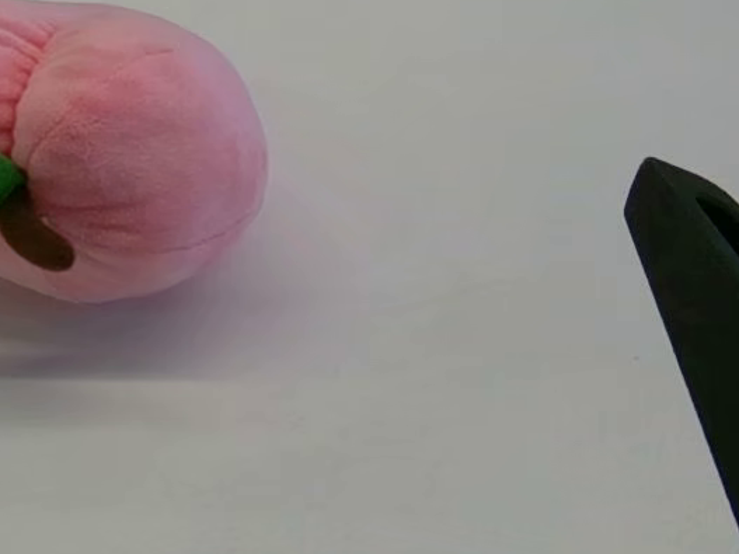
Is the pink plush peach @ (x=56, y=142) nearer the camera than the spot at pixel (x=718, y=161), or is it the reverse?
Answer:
pink plush peach @ (x=56, y=142)
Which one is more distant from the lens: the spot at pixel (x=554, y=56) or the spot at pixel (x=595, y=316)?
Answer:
spot at pixel (x=554, y=56)
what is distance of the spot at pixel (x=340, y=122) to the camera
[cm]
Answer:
34.6
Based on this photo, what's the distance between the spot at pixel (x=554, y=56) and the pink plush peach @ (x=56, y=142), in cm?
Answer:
25.5
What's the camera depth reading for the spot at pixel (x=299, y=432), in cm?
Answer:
23.9
